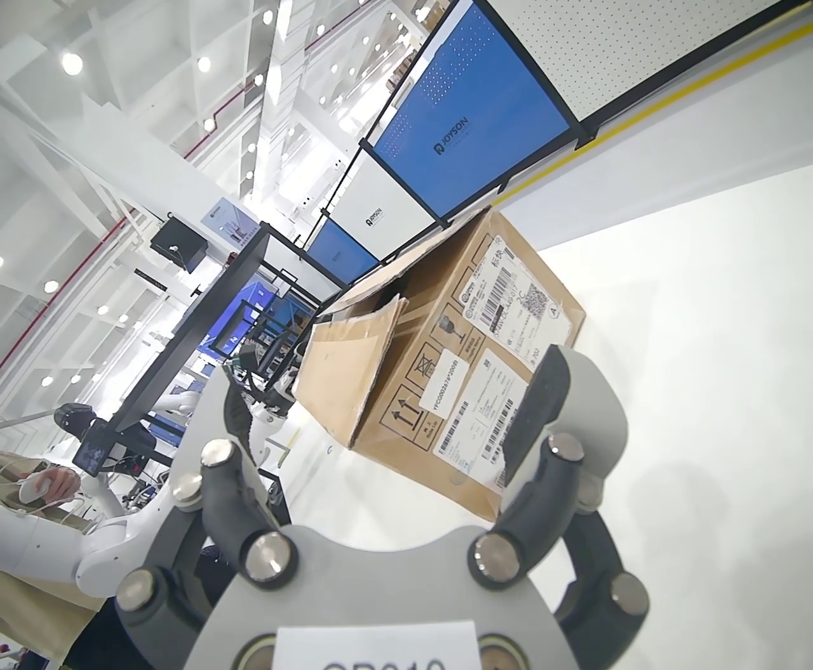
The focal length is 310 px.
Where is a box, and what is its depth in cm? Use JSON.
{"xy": [419, 370], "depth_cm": 23.4}
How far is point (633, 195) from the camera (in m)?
1.318
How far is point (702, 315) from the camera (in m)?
0.227
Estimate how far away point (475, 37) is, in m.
1.719
